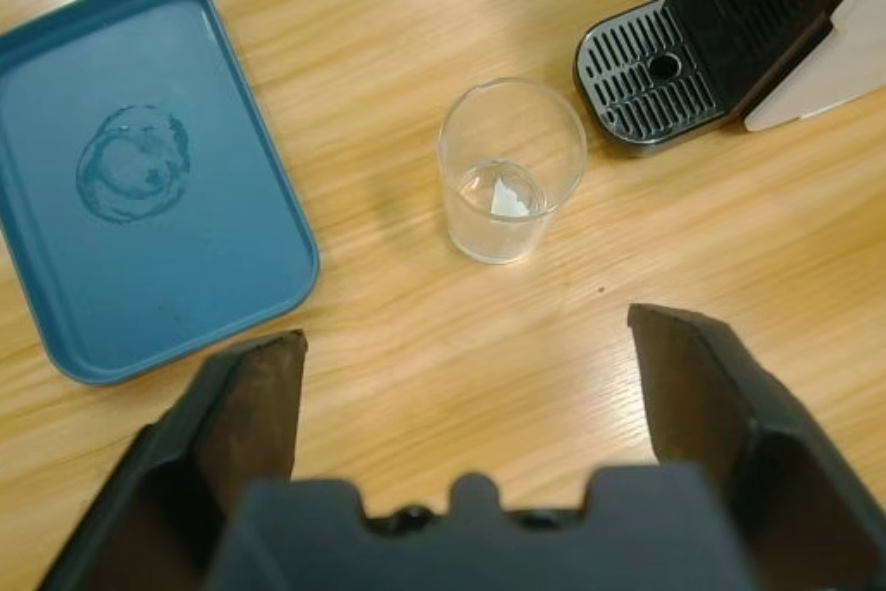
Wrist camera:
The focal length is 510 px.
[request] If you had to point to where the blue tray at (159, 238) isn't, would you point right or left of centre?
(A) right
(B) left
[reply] (A) right
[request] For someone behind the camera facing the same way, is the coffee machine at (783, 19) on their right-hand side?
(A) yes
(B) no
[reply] (A) yes
